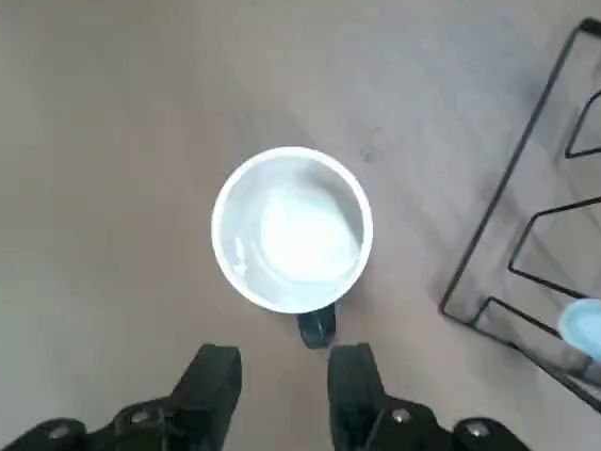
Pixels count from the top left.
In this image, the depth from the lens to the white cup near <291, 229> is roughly 27.1 cm.
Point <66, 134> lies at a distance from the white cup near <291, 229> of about 23.3 cm.
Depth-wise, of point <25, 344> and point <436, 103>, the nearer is point <436, 103>.
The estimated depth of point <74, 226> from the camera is 36.3 cm.
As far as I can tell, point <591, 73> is 28.4 cm from the camera.
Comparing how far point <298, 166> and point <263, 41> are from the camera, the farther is point <263, 41>.
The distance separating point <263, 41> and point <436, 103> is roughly 14.4 cm.
